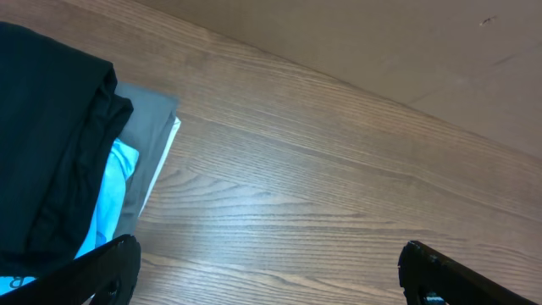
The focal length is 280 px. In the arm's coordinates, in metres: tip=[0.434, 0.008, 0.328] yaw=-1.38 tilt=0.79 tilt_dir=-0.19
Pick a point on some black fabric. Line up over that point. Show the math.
Black fabric: at (64, 115)
Spot straight below the gripper: (189, 232)
Gap right in the picture ≈ -0.125 m
Gap up in the picture ≈ 0.100 m
Picture right, in the arm's axes = (cos(yaw), sin(yaw)) = (cos(-1.38), sin(-1.38)) = (0.190, -0.982)
Picture up, in the arm's axes = (-sin(yaw), cos(yaw)) = (0.982, 0.190)
Move = gap right · picture right + gap up · picture up = -0.125 · (0.190, -0.982) + 0.100 · (0.982, 0.190) = (0.074, 0.142) m
Goal = tip + move = (0.434, 0.008) + (0.074, 0.142) = (0.508, 0.150) m
Length of the move = √(0.074² + 0.142²) = 0.160 m
Lined up already (within 0.02 m)? 0.160 ≥ 0.02, so no
